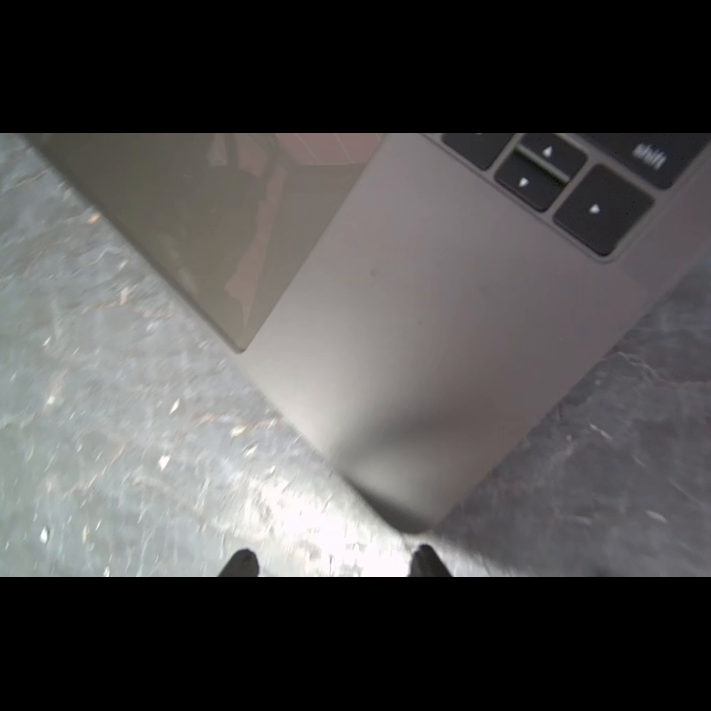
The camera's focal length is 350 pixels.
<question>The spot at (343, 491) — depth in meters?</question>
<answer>0.127</answer>
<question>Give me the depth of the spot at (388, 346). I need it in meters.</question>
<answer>0.118</answer>
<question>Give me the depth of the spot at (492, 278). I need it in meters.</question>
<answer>0.109</answer>
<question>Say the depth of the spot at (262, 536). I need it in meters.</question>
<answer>0.136</answer>
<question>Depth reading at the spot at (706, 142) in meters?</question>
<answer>0.094</answer>
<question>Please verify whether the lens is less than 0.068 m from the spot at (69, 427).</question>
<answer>no</answer>
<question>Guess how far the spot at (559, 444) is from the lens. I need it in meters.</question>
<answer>0.108</answer>
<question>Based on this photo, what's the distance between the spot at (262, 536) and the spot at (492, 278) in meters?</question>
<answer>0.123</answer>
